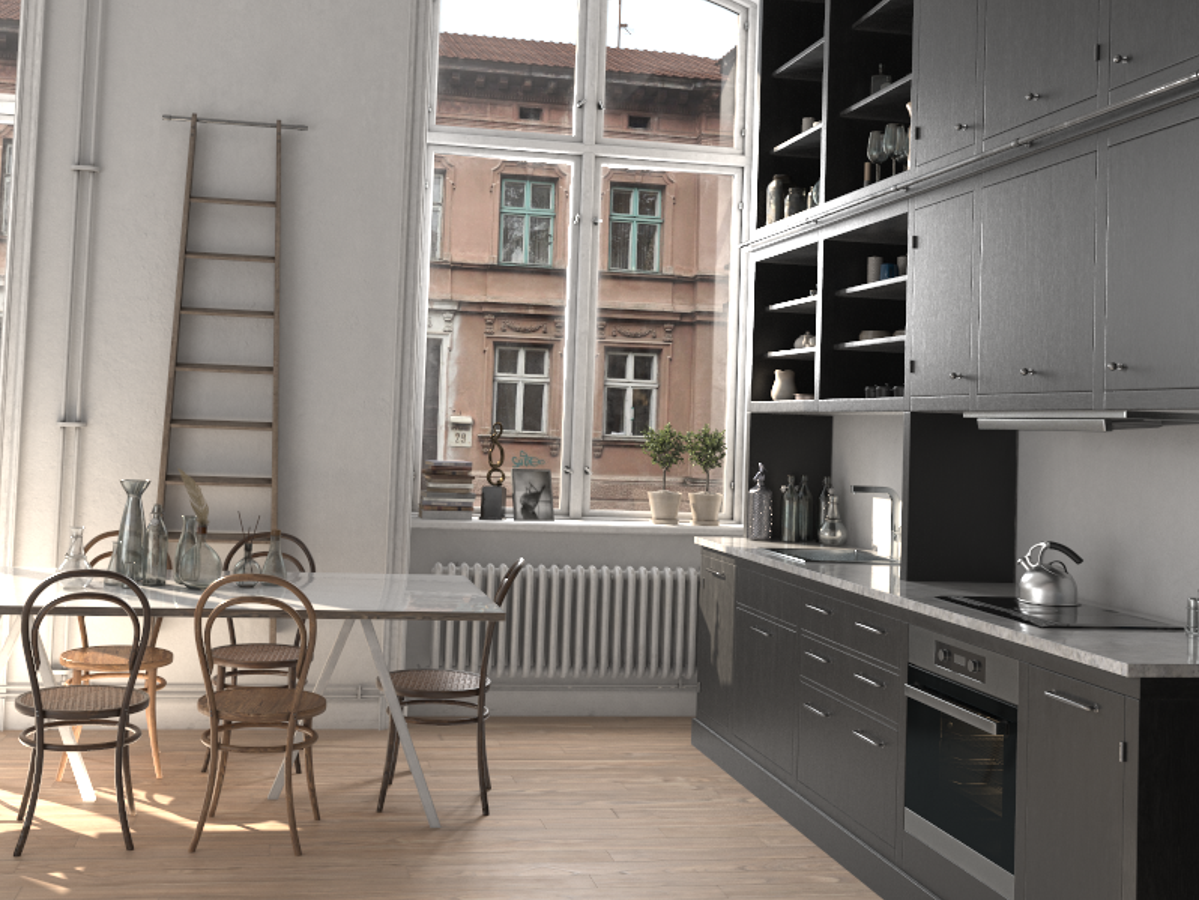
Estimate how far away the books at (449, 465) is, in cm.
664.3
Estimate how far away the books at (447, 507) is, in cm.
661.0
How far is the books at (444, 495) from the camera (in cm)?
663.1
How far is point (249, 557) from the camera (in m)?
4.990
